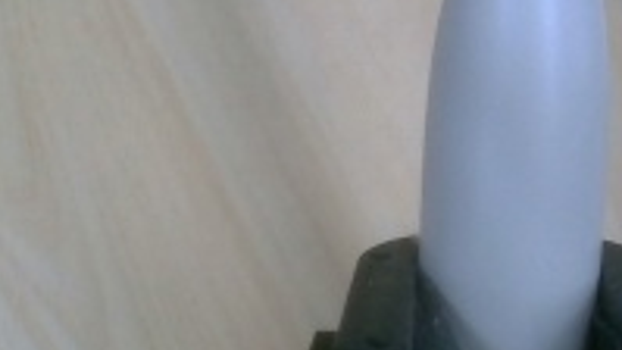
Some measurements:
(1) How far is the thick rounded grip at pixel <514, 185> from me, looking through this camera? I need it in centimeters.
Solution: About 7.9 cm
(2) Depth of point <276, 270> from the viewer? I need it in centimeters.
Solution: About 19.1 cm
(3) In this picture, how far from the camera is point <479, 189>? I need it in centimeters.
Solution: About 8.0 cm
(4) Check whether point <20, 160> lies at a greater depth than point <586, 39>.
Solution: Yes
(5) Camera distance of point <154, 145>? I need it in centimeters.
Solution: About 20.0 cm
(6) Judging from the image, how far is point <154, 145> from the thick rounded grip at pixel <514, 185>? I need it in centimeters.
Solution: About 13.8 cm
